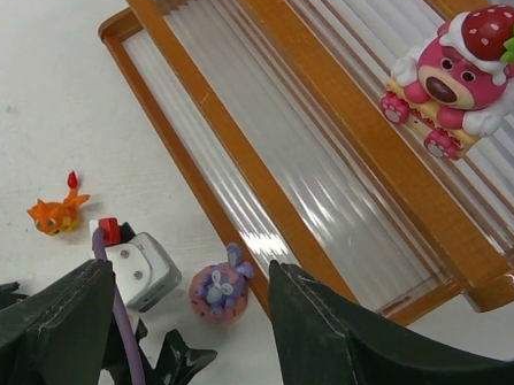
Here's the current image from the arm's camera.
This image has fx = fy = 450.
Suppose the red strawberry @ <488, 27> gets bumped rightward in the photo. Does that move it toward the centre? Answer: No
If the gripper is at the image centre, which way, left or right, must it move in the image to reach the red strawberry @ <488, 27>? Answer: Right
